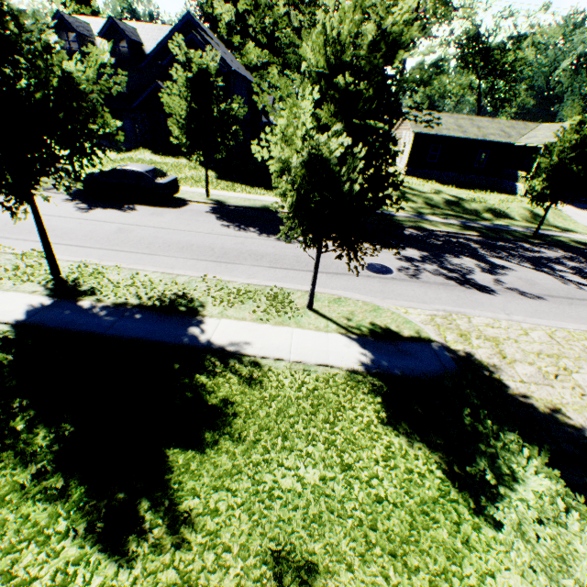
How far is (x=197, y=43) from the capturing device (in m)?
22.7

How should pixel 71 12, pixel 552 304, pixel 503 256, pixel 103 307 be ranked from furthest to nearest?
pixel 71 12 > pixel 503 256 > pixel 552 304 > pixel 103 307

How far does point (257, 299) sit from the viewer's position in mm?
8070

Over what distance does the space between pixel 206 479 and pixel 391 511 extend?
7.62 feet

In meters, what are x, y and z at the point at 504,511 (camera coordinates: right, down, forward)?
(2.61, 2.69, 3.63)

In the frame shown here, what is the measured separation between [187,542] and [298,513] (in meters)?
1.25

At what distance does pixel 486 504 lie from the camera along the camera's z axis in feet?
13.0

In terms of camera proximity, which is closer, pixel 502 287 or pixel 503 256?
pixel 502 287

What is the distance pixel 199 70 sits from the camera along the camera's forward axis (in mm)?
13930

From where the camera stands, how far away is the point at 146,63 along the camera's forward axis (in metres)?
28.8

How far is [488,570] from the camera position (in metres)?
3.17

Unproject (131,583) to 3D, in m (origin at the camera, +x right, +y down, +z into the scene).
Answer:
(-1.51, 2.71, 2.74)

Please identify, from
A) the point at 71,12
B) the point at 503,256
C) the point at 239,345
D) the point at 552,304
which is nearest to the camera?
the point at 239,345

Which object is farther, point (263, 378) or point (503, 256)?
point (503, 256)

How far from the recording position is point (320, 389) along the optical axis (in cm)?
546

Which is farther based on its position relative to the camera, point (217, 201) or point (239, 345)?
point (217, 201)

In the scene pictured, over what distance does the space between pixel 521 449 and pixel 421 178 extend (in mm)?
33632

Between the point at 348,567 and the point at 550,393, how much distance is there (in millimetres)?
5758

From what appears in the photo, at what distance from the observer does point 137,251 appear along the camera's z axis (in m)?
10.2

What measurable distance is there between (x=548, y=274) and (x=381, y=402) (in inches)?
465

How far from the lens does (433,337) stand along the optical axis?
7.32 m

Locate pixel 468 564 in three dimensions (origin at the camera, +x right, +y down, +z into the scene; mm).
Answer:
(1931, 2996, 3244)

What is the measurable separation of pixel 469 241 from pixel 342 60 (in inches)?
522
